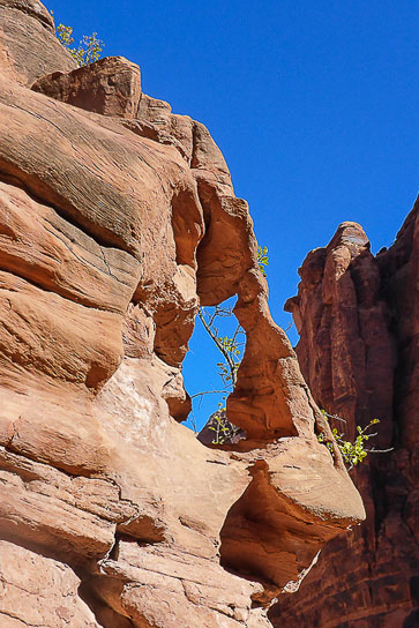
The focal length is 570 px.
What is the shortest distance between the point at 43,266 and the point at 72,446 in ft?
4.51

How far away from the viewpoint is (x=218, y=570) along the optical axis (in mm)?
5085

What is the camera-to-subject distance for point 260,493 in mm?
6150

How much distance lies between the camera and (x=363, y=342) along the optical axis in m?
29.2

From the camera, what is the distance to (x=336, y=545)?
24441 mm

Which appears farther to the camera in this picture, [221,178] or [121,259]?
[221,178]

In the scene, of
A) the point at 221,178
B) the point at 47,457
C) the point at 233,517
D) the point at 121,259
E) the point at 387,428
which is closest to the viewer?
the point at 47,457

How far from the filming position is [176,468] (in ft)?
17.4

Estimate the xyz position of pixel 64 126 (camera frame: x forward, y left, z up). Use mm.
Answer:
(4981, 1220, 1571)

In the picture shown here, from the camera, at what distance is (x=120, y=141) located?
5.48 metres

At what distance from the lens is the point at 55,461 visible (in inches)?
157

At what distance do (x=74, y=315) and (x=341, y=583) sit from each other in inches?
905

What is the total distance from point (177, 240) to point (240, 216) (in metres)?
1.09

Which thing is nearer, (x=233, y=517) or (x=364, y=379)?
(x=233, y=517)

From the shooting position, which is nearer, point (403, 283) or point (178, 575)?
point (178, 575)

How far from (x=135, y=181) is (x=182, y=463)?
2685 mm

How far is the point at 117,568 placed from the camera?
4.22 m

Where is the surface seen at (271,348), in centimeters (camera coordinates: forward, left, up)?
(748, -83, -45)

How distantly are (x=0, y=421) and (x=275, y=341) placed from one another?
4.37 metres

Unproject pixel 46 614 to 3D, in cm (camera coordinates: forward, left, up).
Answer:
(356, 105, -193)

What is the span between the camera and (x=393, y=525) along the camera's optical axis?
23232 mm

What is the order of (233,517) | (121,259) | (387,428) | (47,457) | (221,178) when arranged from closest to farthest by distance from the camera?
(47,457)
(121,259)
(233,517)
(221,178)
(387,428)

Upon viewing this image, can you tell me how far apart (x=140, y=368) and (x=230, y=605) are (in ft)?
7.66
